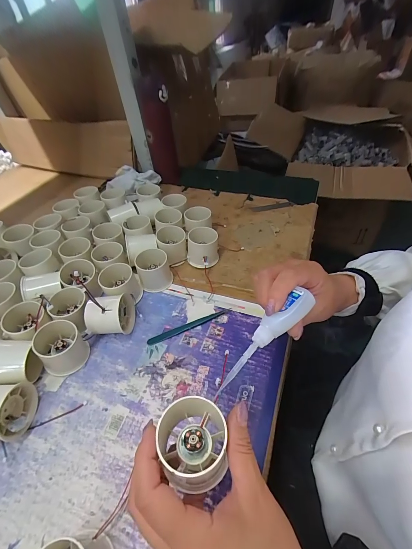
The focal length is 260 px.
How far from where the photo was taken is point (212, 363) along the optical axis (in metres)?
0.342

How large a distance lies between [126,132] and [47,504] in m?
0.668

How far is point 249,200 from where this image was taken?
23.60 inches

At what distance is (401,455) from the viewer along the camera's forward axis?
0.190 m

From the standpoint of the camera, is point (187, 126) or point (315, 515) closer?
point (315, 515)

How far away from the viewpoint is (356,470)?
0.769 ft

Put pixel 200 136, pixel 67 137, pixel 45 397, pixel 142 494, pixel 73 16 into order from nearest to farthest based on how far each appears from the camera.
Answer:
pixel 142 494, pixel 45 397, pixel 73 16, pixel 67 137, pixel 200 136

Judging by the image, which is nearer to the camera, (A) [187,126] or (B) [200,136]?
(A) [187,126]

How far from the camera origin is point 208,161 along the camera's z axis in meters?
1.027

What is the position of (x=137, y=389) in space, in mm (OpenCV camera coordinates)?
(-84, 142, 325)

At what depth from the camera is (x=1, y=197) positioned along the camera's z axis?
68.3 centimetres

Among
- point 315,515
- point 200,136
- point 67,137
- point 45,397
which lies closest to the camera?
point 315,515

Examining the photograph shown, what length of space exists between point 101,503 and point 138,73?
68.3cm

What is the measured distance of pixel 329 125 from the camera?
167.9cm

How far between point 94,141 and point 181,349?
55.6 cm

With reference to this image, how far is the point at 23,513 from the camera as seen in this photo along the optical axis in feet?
0.833

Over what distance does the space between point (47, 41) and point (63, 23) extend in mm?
85

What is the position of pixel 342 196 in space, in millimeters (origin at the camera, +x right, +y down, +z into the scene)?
(561, -322, 1085)

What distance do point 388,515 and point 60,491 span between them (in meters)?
0.289

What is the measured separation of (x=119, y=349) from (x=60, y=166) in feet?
1.922

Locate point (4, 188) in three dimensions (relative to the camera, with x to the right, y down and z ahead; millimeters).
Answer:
(-545, -232, 713)

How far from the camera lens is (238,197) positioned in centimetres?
60.8

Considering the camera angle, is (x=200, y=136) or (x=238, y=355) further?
(x=200, y=136)
